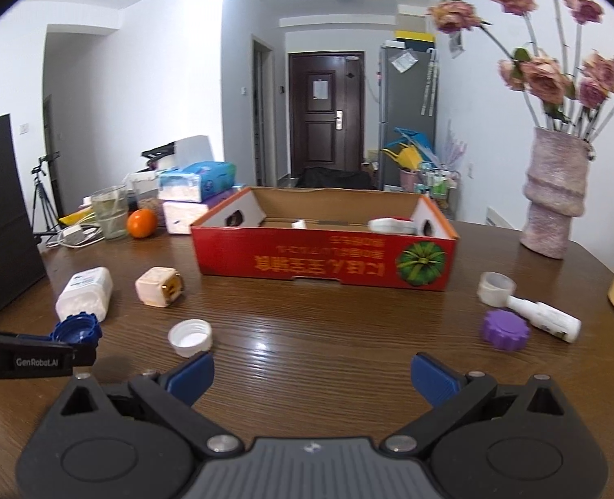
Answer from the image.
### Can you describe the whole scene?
A dark wooden table stands in a white-walled room, with a black gripper in the foreground and a red-sided open box toward the back of the table. Small bottles, caps and other items are spread around the tabletop, and a tall vase of pink flowers is on the right. Behind the table are a dark door, a tall grey cabinet or fridge, and a tripod off to the left.

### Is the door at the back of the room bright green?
No, it's dark brown.

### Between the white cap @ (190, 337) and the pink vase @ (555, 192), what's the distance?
59.9 cm

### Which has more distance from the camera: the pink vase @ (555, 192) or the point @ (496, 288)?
the pink vase

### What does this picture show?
A robot gripper with blue pads reaches over a dark wooden table that holds an open cardboard box, some small bottles and caps, and a vase of pink flowers.

